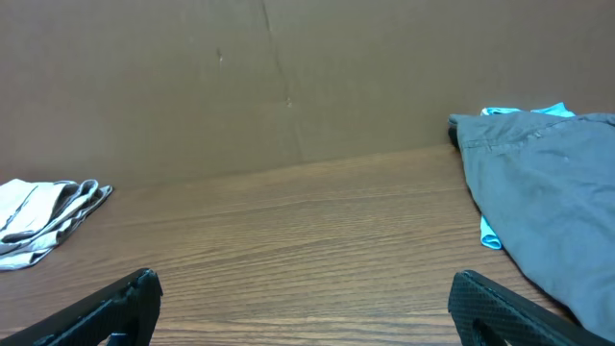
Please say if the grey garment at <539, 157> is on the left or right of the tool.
right

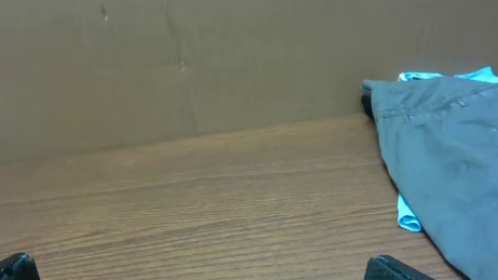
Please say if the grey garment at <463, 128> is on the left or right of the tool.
right

